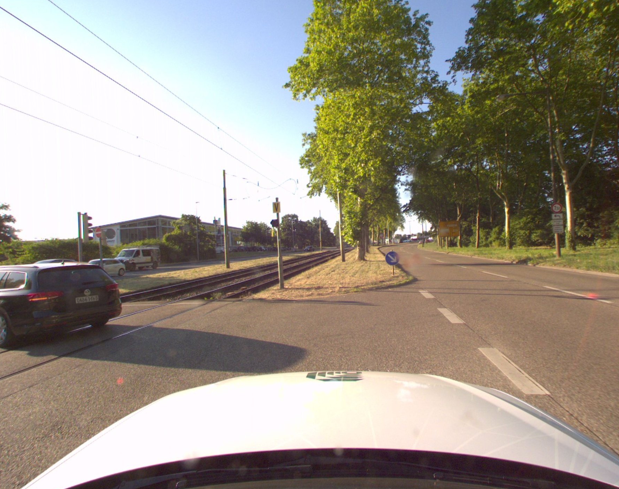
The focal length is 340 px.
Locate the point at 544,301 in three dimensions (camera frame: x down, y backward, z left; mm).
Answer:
(1334, -7697, -5572)

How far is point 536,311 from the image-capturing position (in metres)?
6.72

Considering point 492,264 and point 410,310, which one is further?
point 492,264

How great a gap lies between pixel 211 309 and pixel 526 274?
12.8 meters

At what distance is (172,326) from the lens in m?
7.16

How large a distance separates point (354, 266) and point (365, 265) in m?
0.86

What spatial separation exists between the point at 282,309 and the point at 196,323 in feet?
6.55

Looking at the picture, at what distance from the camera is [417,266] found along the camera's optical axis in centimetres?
2138

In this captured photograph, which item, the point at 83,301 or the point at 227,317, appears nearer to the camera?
the point at 83,301

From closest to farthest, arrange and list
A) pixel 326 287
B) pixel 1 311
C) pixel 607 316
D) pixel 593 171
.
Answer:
pixel 607 316
pixel 1 311
pixel 326 287
pixel 593 171

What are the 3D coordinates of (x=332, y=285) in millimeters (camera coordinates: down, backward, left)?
(1408, -11668, -830)

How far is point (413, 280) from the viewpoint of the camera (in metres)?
13.5

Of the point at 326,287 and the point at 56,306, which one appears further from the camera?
the point at 326,287

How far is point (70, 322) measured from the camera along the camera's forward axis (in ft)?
20.3

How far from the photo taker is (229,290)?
14.5 meters

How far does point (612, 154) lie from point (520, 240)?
12990 mm

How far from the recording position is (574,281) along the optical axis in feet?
36.2

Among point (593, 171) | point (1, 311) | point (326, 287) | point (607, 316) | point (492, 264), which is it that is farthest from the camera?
point (593, 171)

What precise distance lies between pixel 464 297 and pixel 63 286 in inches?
344

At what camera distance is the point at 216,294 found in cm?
1180

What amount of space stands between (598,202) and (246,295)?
33.7 metres

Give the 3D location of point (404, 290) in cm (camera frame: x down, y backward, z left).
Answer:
(144, -1055, -302)

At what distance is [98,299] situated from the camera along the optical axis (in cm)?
673
